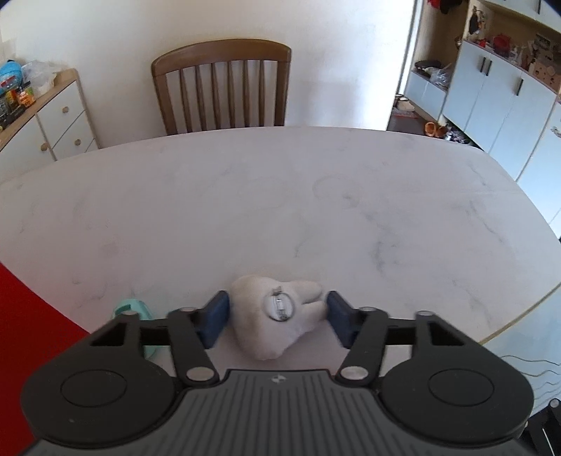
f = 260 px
From the lens, the point at x=252, y=87 is about 32.0 in away.
The distance between the lens and the point at x=348, y=33 is 29.1 in.
From where the picture was taken, the soft light plush at pixel x=270, y=322 is about 5.2 in away.
Measured from the camera, the point at x=308, y=319 is 5.4 in away.
The estimated depth of the table at pixel x=245, y=196 from the camera is 9.1 in.
From the viewpoint of this photo, the wall at pixel x=333, y=63 is 33.0 in away.
The camera sees the point at x=466, y=92 at a depth of 59.5 in.
